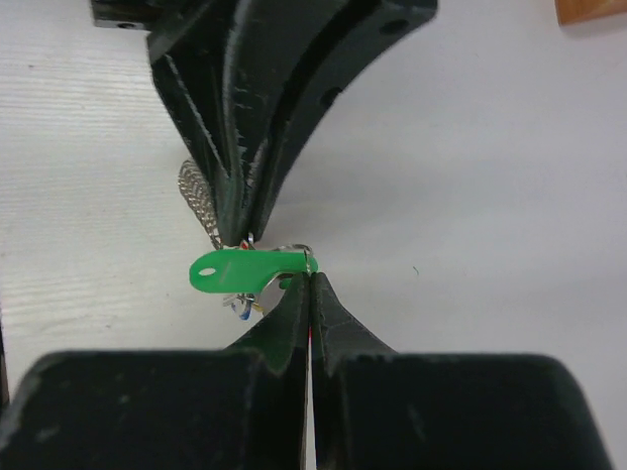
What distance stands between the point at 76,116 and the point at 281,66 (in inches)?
8.63

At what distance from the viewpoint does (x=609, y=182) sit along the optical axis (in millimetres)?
383

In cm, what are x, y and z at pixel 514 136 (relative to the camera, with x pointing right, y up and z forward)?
(18.0, 8.8, 34.9)

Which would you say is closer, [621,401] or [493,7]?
[493,7]

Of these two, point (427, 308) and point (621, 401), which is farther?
point (621, 401)

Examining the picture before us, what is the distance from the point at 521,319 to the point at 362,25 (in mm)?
357

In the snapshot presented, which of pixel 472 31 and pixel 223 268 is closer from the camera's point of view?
pixel 223 268

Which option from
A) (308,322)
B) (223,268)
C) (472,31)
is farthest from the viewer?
(472,31)

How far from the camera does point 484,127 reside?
0.34 meters

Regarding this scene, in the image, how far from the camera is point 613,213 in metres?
0.39

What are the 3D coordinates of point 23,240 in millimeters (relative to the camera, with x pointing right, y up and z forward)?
(-190, -4, 258)

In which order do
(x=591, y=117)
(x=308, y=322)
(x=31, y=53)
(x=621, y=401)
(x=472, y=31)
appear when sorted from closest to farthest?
(x=308, y=322) < (x=31, y=53) < (x=472, y=31) < (x=591, y=117) < (x=621, y=401)

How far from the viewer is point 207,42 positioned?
120mm

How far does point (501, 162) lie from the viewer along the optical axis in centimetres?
34.8

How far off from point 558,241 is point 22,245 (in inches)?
17.39

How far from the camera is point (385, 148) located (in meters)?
0.32

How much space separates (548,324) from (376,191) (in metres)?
0.23

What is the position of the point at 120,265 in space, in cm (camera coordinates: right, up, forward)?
(-13.4, -2.1, 27.4)

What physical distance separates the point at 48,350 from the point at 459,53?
0.39 m

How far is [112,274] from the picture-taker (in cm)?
27.4

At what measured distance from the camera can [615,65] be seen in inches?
14.65

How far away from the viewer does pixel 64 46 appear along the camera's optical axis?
25.4 cm

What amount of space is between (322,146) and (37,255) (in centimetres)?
21.2
